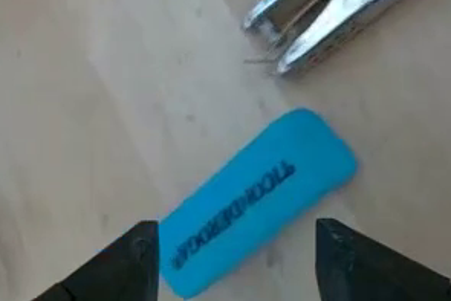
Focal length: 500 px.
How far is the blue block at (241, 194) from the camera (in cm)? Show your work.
True size ~ 2.2 cm
Endpoints: (221, 168), (274, 236)
Apparent size = sqrt((274 - 221)**2 + (236 - 168)**2) = 86 px
Distance from the camera = focal length * true size / apparent size = 500 * 2.2 / 86 = 12.8 cm
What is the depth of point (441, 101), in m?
0.114
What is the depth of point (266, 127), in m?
0.127
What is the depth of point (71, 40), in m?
0.159
